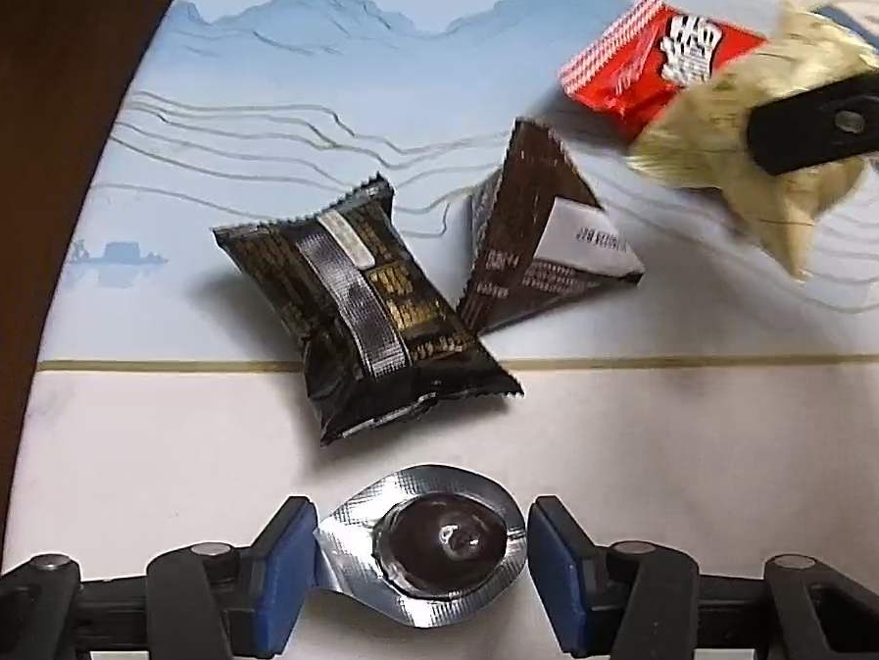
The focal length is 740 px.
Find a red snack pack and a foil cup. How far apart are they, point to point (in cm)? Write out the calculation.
Red snack pack: at (661, 50), depth ≈ 26.3 cm
Foil cup: at (427, 545), depth ≈ 15.3 cm
Difference across the image ≈ 18.3 cm
Depth difference = 26.3 - 15.3 = 11.0 cm
Straight-line distance = √(difference across the image² + depth difference²) = √(18.3² + 11.0²) = 21.4 cm
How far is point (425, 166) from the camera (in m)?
0.253
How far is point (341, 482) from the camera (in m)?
0.187
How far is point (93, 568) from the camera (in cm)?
16.9
